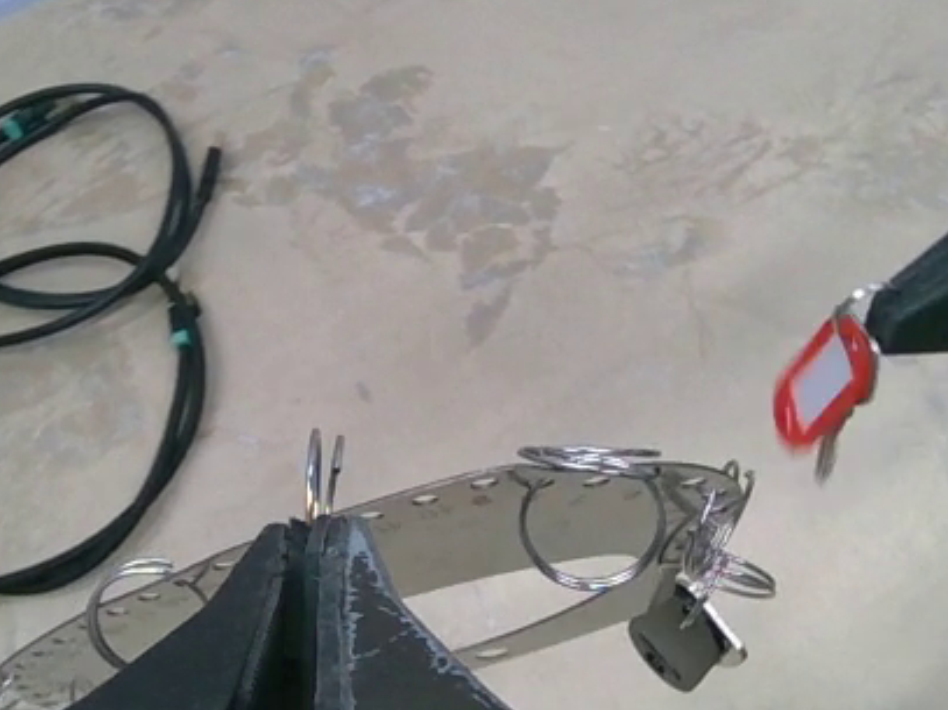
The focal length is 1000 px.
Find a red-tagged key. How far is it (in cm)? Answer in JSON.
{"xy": [823, 380], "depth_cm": 24.8}
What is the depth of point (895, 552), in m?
0.379
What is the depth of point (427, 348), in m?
0.442
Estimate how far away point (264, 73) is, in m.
0.538
